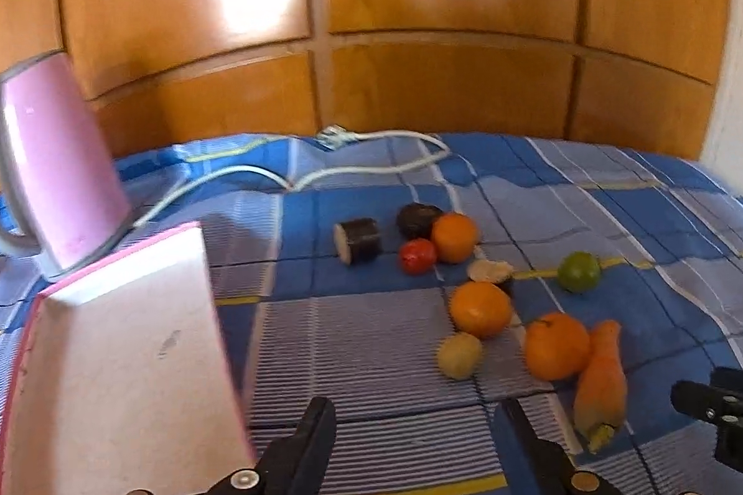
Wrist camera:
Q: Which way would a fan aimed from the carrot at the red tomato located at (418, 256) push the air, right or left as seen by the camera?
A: left
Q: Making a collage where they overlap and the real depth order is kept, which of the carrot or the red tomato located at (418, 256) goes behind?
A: the red tomato
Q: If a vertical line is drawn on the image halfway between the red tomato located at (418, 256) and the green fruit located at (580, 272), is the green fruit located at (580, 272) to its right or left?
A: right
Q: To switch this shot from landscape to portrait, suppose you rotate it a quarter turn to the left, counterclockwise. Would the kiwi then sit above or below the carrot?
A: below
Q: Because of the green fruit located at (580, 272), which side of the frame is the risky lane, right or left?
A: right
